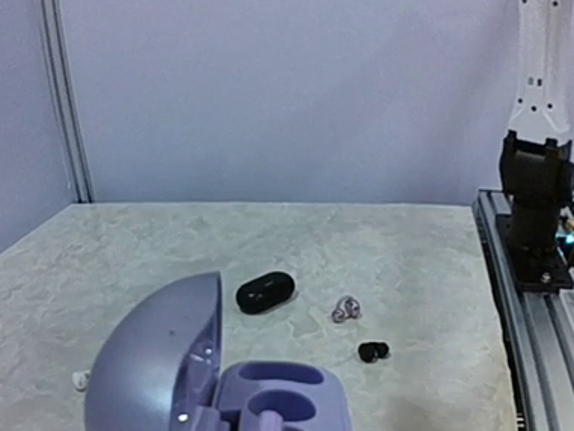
1. Does the surface at <531, 265> lie farther from the camera than the surface at <499, 192>? Write 1 for yes and 0 for no.
0
2. am i right that the surface at <145, 359> is further from camera than the surface at <499, 255>
Write 1 for yes and 0 for no.
0
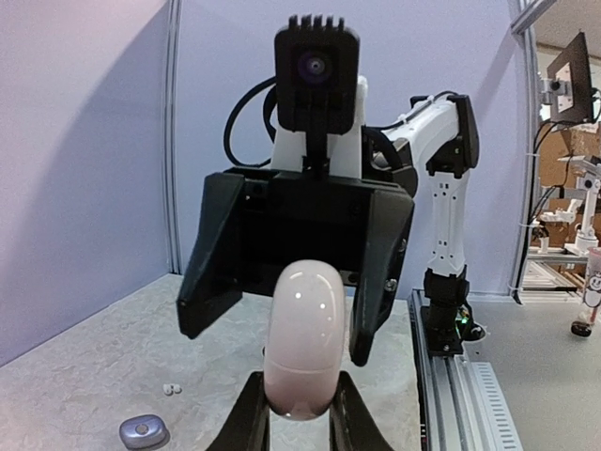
3. Does the surface at <416, 329> lie farther from the camera than the surface at <234, 179>? Write 1 for yes and 0 for no.
1
4. am i right that the surface at <463, 192> is further from camera than the surface at <235, 228>
Write 1 for yes and 0 for no.
1
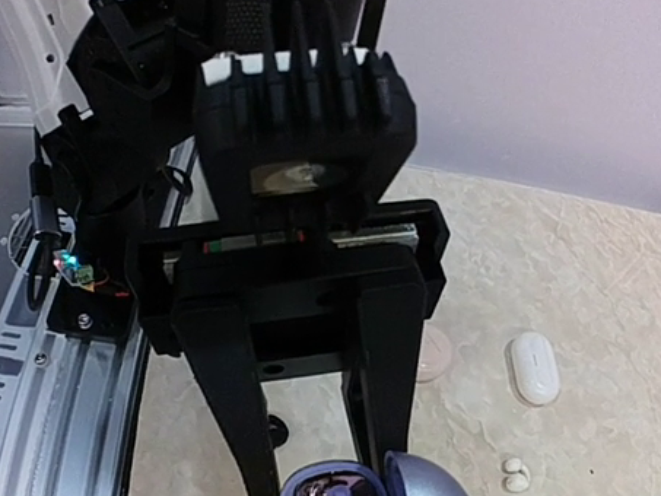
5. Does the surface at <361, 417> lie farther from the camera than the surface at <324, 365>? Write 1 for yes and 0 for no.
0
6. am i right that the surface at <393, 445> is further from camera than the surface at <499, 307>
Write 1 for yes and 0 for no.
0
